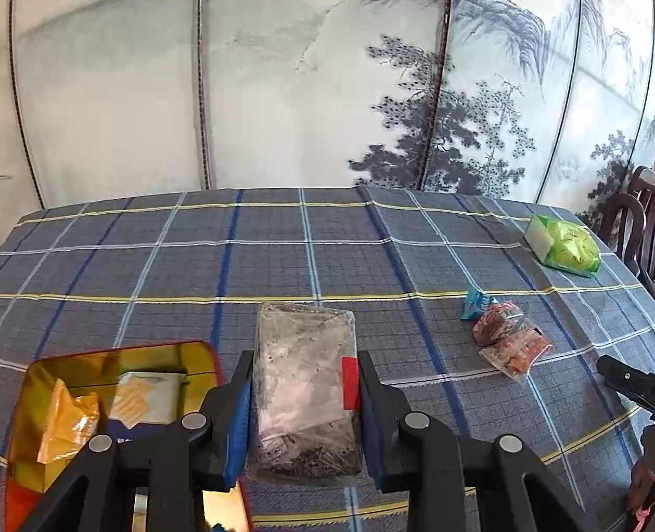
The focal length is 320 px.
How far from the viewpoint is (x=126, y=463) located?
58mm

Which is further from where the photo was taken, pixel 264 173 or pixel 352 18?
pixel 264 173

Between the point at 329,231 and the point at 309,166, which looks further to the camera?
the point at 309,166

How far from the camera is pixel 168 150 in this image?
2.034 feet

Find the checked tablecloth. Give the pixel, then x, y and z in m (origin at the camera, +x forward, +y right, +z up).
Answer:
(203, 262), at (0.380, -0.155, 0.005)

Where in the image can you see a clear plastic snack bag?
[303, 389]

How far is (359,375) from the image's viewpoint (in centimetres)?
10.3

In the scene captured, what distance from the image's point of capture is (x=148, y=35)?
0.449m

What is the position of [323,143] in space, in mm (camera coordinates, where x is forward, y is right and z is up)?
(674, -7, 272)

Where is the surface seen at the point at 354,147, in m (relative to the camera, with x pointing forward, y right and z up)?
(0.687, 0.063, 0.266)

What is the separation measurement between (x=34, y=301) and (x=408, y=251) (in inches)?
20.60

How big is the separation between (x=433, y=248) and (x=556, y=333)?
0.219 metres

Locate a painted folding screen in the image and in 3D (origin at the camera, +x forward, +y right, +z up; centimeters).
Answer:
(256, 81), at (56.6, -13.8, 37.9)

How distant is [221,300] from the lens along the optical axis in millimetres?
333

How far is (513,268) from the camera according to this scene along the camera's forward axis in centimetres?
43.9

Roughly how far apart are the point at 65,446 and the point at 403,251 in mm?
442

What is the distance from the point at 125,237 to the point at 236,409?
1.434 ft

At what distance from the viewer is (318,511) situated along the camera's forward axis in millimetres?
177

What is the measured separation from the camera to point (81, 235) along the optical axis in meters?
0.409
